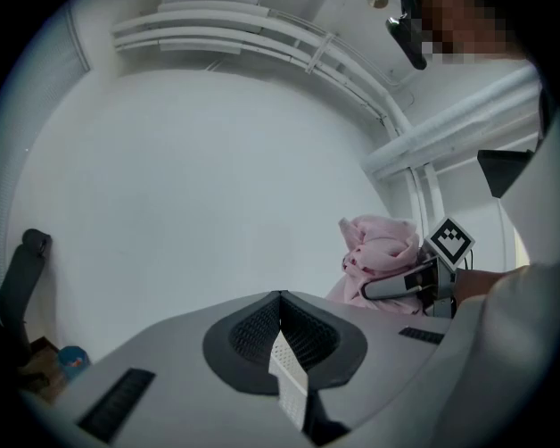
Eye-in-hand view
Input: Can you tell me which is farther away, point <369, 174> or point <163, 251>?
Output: Point <369, 174>
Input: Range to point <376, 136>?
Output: Approximately 129 cm
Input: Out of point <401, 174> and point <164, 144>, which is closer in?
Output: Point <164, 144>
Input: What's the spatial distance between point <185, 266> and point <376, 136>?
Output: Approximately 220 cm
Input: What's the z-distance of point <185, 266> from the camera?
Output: Approximately 52 cm
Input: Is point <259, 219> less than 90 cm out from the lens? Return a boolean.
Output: True
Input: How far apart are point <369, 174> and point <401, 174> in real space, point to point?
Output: Approximately 41 cm
